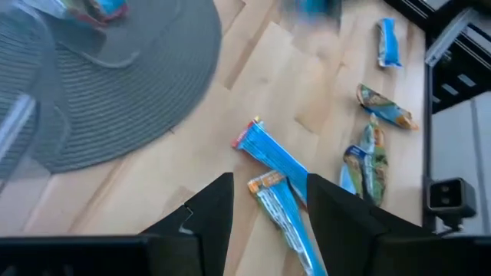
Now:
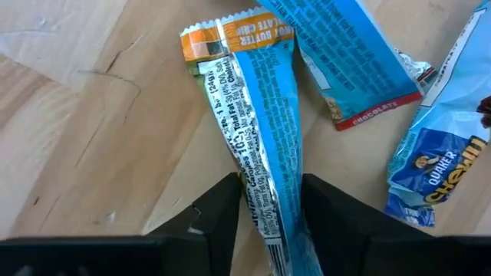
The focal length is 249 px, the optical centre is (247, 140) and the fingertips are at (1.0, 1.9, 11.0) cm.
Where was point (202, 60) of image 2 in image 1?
[258, 192]
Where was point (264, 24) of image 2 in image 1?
[275, 175]
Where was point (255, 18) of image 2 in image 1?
[272, 174]
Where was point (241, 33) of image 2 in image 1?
[268, 180]
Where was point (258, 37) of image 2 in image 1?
[275, 181]
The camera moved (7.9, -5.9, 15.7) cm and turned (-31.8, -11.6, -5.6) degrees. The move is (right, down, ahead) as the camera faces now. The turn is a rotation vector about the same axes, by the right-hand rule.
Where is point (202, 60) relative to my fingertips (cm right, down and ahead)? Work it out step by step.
Match in image 1: (258, 192)
Lens distortion: small
Without the rotation = (258, 192) rotated by (31.8, 11.6, 5.6) degrees = (314, 52)
Disparity in x = 314 - 202 = 112 px
Pixels from centre = 314 - 247 = 67 px
Depth = (focal length × move right - pixels from centre × move ahead) / disparity = (249 × 7.9 - 67 × 15.7) / 112 = (1967.1 - 1051.9) / 112 = 915.2 / 112 = 8.2 cm
Right of the camera = (x - centre x) × depth / focal length = (202 - 247) × 8.2 / 249 = -1.5 cm
Down from the camera = (y - centre y) × depth / focal length = (60 - 140) × 8.2 / 249 = -2.6 cm
Offset = (right, down, depth) - fingertips = (-1.5, -2.6, 8.2) - (1.0, 1.9, 11.0) = (-2.5, -4.5, -2.8) cm
Between the fingers? no
